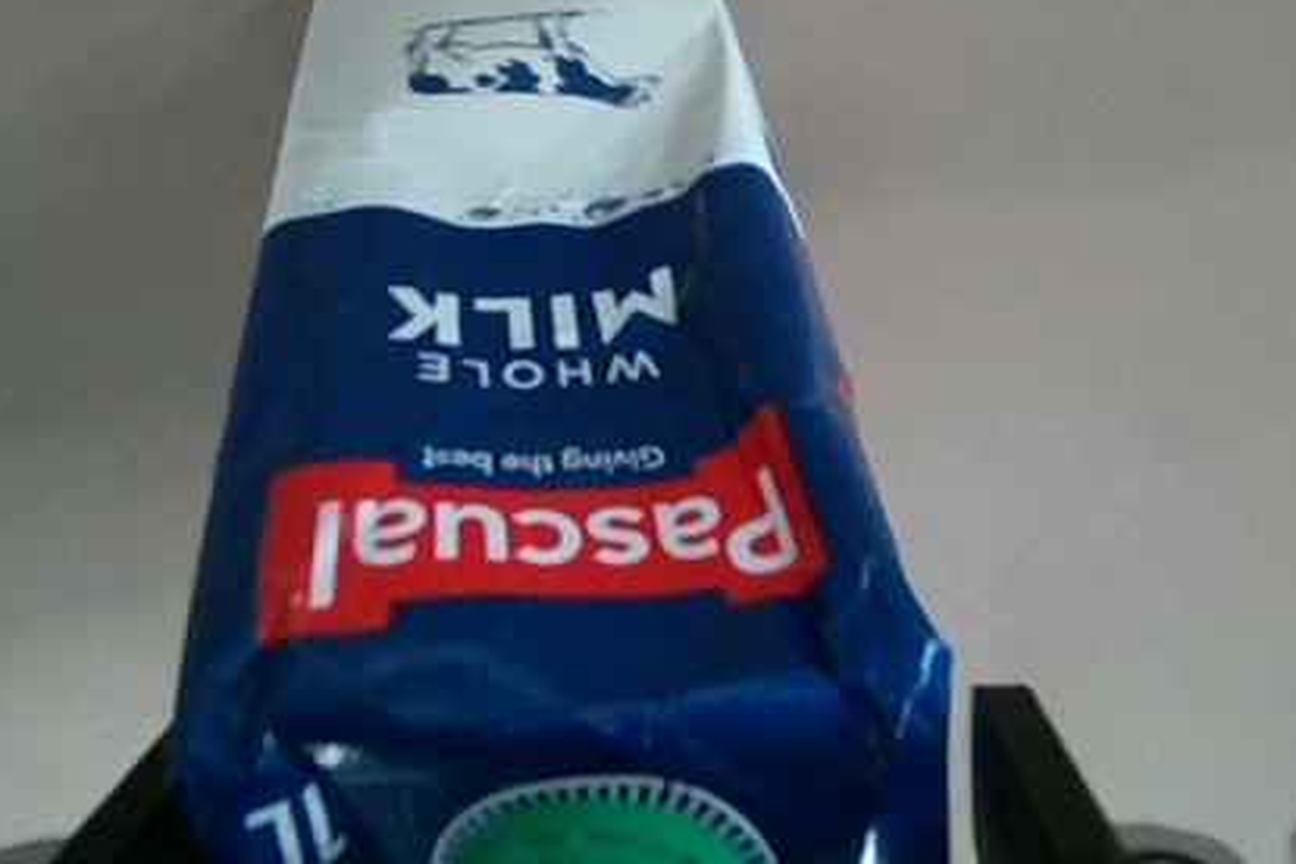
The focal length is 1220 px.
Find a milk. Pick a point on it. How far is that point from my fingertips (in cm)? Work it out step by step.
Where the fingertips would meet: pixel (616, 708), depth ≈ 16.4 cm
Milk: pixel (549, 455), depth ≈ 13.1 cm
Ahead = object depth − fingertip depth = 13.1 − 16.4 = -3.3 cm
Right of the fingertips ≈ -0.5 cm
Down from the fingertips ≈ -3.9 cm
Total distance = √(ahead² + right² + down²) = √((-3.3)² + (-0.5)² + (-3.9)²) = 5.1 cm
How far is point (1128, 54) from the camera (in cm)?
29.4
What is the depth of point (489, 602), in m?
0.11
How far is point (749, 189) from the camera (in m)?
0.17
